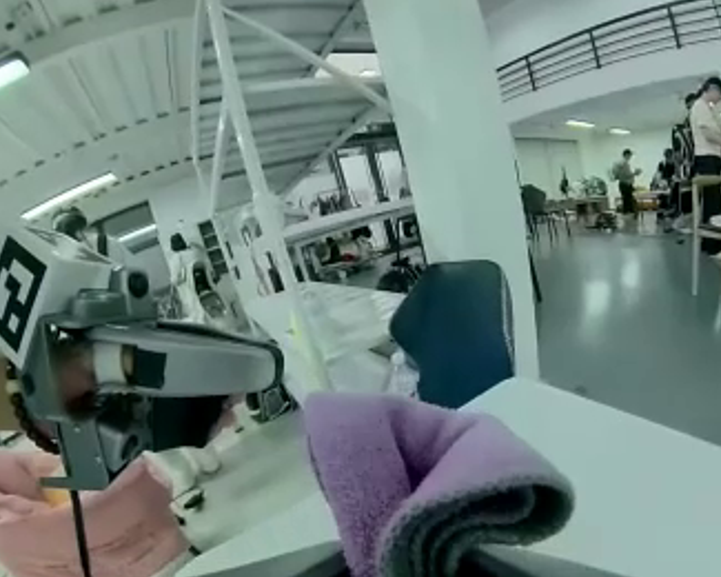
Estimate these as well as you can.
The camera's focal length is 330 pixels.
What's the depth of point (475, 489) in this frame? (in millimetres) 75
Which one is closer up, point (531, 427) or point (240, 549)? point (240, 549)
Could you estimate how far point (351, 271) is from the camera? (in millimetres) 5221
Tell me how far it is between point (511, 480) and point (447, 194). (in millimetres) 926
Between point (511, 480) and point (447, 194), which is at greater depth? point (447, 194)
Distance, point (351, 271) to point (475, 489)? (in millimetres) 5158
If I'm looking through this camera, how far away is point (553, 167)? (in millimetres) 4707
